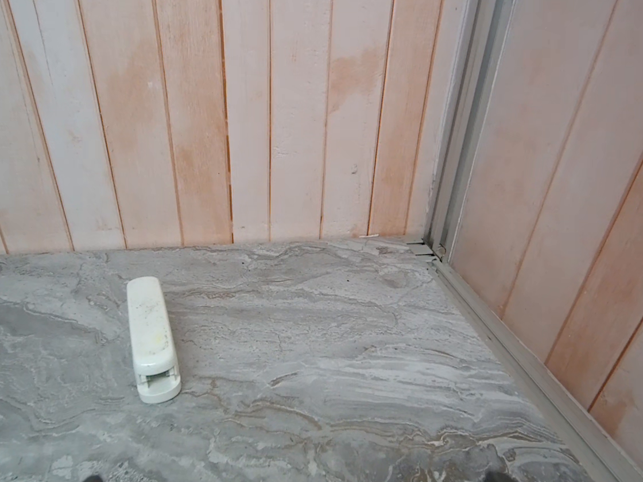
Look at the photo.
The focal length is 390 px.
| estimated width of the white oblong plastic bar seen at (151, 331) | 2.8 cm |
